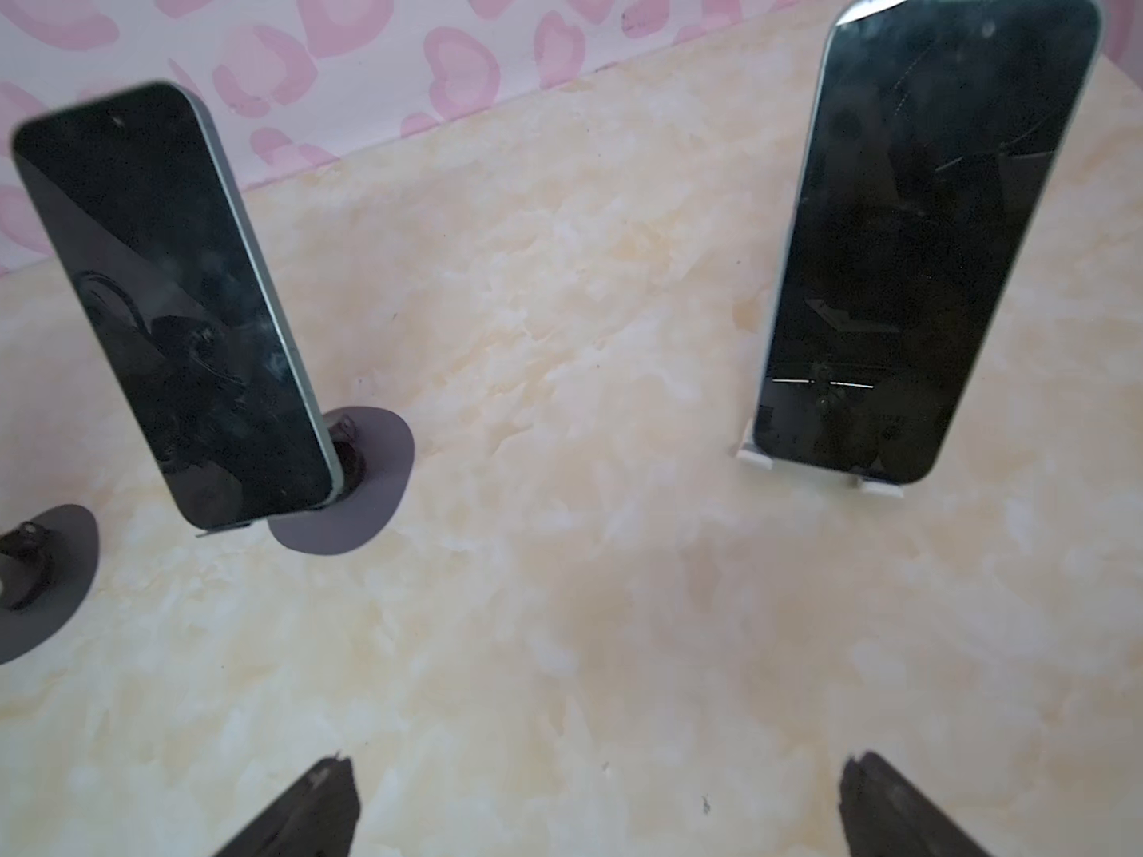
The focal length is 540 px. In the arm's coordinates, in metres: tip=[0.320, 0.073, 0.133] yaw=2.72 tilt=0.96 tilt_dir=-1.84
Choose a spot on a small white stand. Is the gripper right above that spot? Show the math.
Small white stand: pixel (754, 454)
Where the gripper would land: (659, 780)
Error right in the image ≈ 0.051 m
Error up in the image ≈ 0.117 m
Image right, in the arm's axes = (cos(yaw), sin(yaw)) = (cos(2.72), sin(2.72)) = (-0.912, 0.409)
Image up, in the arm's axes = (-sin(yaw), cos(yaw)) = (-0.409, -0.912)
Move = error right × image right + error up × image up = 0.051 × (-0.912, 0.409) + 0.117 × (-0.409, -0.912) = (-0.094, -0.086) m
Target = tip + move = (0.320, 0.073) + (-0.094, -0.086) = (0.226, -0.013) m
Length of the move = √((-0.094)² + (-0.086)²) = 0.127 m
Lined up (within 0.02 m)? 0.127 ≥ 0.02, so no
